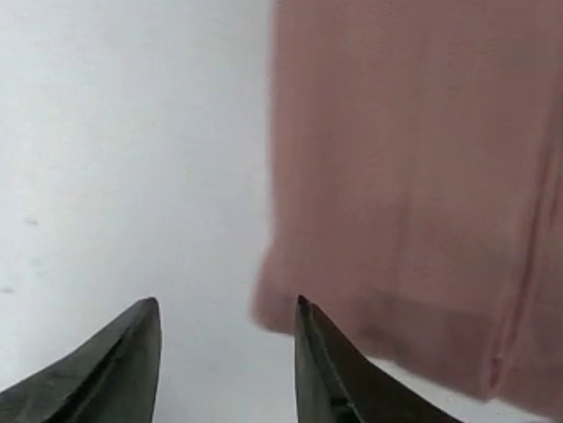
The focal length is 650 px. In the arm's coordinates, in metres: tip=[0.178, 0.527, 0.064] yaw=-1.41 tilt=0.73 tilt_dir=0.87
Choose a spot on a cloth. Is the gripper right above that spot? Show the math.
Cloth: at (520, 53)
Going straight down, the gripper lands at: (306, 259)
Offset right in the image ≈ 0.049 m
Offset up in the image ≈ 0.058 m
Image right, in the arm's axes = (cos(yaw), sin(yaw)) = (cos(-1.41), sin(-1.41)) = (0.160, -0.987)
Image up, in the arm's axes = (-sin(yaw), cos(yaw)) = (0.987, 0.160)
Move = offset right * image right + offset up * image up = 0.049 * (0.160, -0.987) + 0.058 * (0.987, 0.160) = (0.065, -0.039) m
New position = tip + move = (0.178, 0.527) + (0.065, -0.039) = (0.243, 0.488) m
Distance to move = sqrt(0.065^2 + (-0.039)^2) = 0.076 m
Lined up (within 0.02 m)? 0.076 >= 0.02, so no
